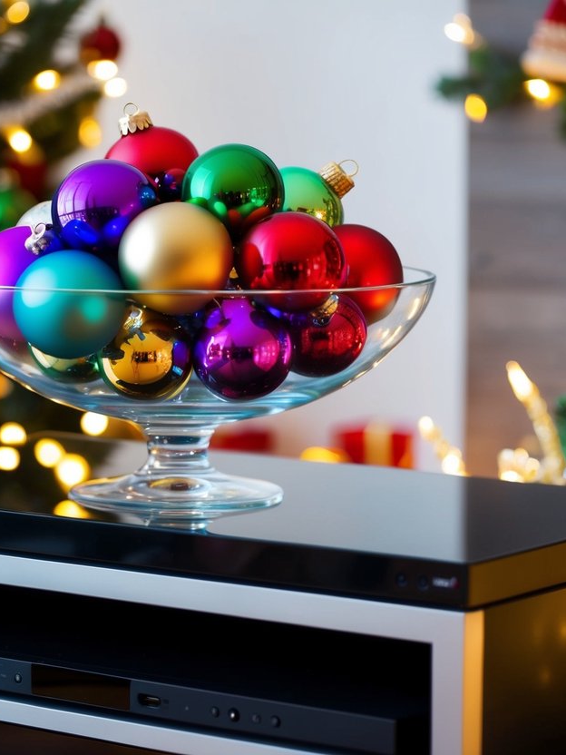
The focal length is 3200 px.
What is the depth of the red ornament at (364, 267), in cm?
201.9
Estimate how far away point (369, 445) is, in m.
4.22
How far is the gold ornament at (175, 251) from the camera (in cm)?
193.1
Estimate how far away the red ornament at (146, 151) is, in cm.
205.8
